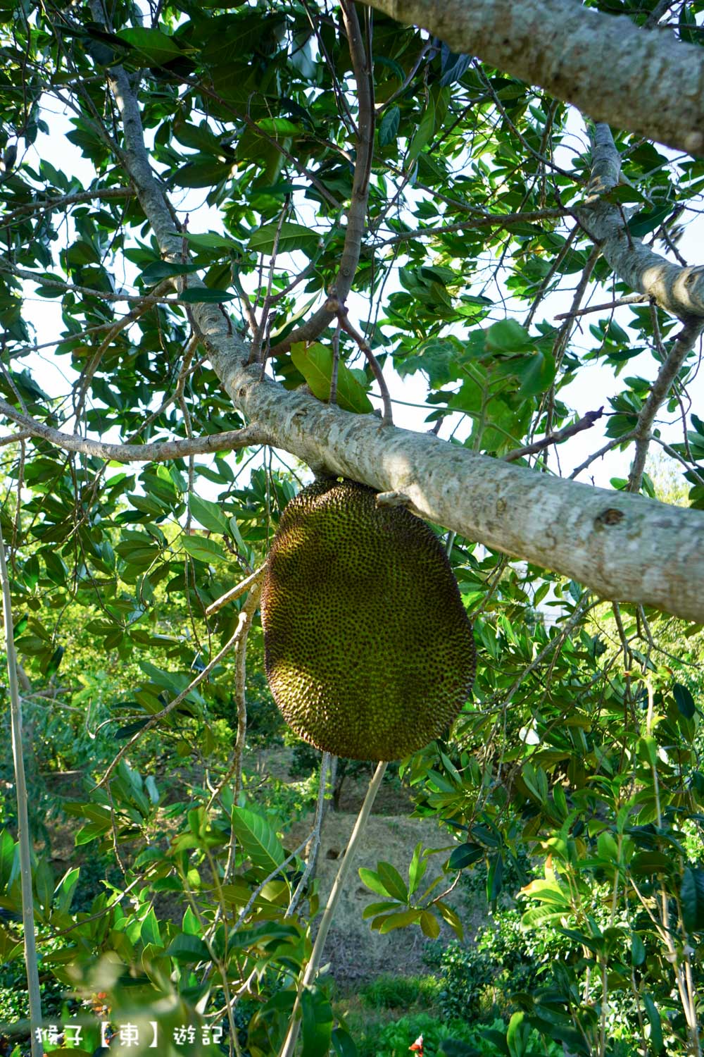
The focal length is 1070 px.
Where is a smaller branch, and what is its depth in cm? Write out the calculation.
Position in the image: (177, 699)
Edge pixels: (95, 786), (247, 621)
Span in pixels = sqrt((247 - 95)^2 + (786 - 621)^2) = 224 px
Actual span: about 36.6 cm
Depth = focal length * actual span / span in pixels = 1070 * 36.6 / 224 = 174.8 cm
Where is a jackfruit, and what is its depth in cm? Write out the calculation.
Position in the image: (363, 626)
Edge pixels: (329, 478), (395, 759)
Span in pixels = sqrt((395 - 329)^2 + (759 - 478)^2) = 289 px
Actual span: about 40.3 cm
Depth = focal length * actual span / span in pixels = 1070 * 40.3 / 289 = 149.2 cm
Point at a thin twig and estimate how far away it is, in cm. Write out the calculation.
Position in the image: (367, 352)
Edge pixels: (331, 292), (393, 423)
Span in pixels = sqrt((393 - 331)^2 + (423 - 292)^2) = 145 px
Actual span: about 18.1 cm
Depth = focal length * actual span / span in pixels = 1070 * 18.1 / 145 = 133.6 cm
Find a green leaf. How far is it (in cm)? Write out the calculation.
Position in the image: (323, 375)
Edge pixels: (293, 344), (368, 412)
Span in pixels = sqrt((368 - 293)^2 + (412 - 344)^2) = 101 px
Actual span: about 14.1 cm
Depth = focal length * actual span / span in pixels = 1070 * 14.1 / 101 = 149.4 cm
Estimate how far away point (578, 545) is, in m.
0.955
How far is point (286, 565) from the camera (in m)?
1.588
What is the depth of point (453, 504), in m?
1.080
